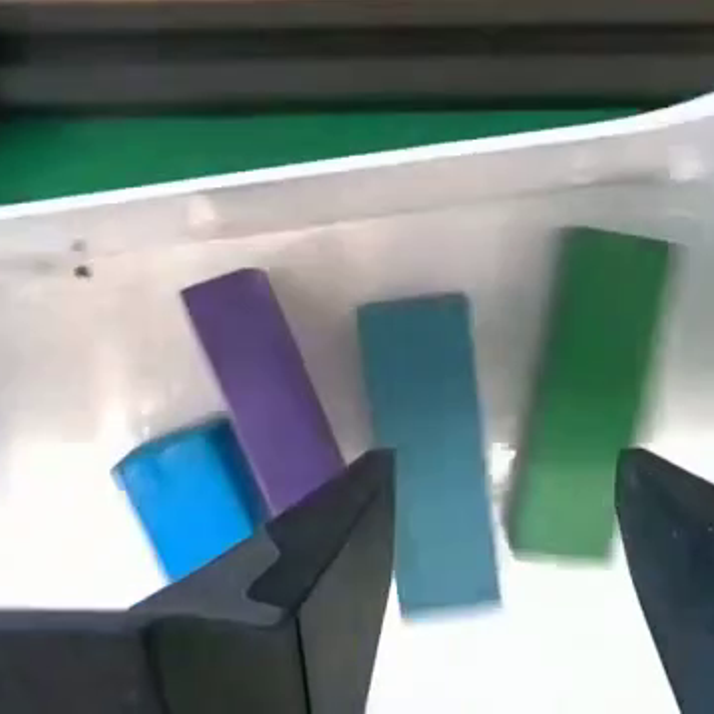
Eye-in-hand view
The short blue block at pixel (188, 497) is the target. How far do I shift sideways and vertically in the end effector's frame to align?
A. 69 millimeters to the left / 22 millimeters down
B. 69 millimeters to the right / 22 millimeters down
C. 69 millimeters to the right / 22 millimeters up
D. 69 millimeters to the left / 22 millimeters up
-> A.
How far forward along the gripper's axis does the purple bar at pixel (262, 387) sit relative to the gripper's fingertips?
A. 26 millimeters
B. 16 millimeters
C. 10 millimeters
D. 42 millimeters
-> A.
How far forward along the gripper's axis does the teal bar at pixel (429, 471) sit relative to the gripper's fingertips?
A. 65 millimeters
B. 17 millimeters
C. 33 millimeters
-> C.
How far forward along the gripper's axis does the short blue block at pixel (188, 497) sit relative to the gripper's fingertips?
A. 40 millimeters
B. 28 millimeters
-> B.
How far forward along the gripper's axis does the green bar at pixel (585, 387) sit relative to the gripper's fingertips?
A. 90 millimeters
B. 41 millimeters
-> B.
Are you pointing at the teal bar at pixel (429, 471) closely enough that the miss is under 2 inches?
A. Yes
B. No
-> A.
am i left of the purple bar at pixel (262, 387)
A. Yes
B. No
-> B.
